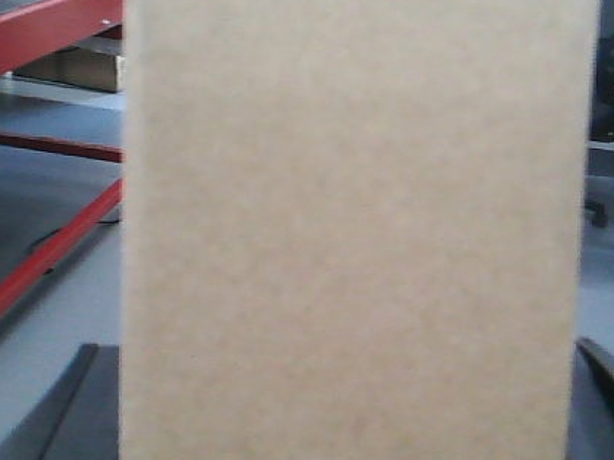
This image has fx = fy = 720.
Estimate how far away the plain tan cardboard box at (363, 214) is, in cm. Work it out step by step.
Physical span ≈ 4.6 cm
Opposite edges: (126, 212), (581, 216)
Span in pixels = √((581 - 126)² + (216 - 212)²) = 455 px
Distance = focal length · physical span / span in pixels = 720 · 4.6 / 455 = 7.3 cm
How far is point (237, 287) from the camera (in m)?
0.074
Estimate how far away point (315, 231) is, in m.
0.073
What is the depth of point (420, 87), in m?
0.072
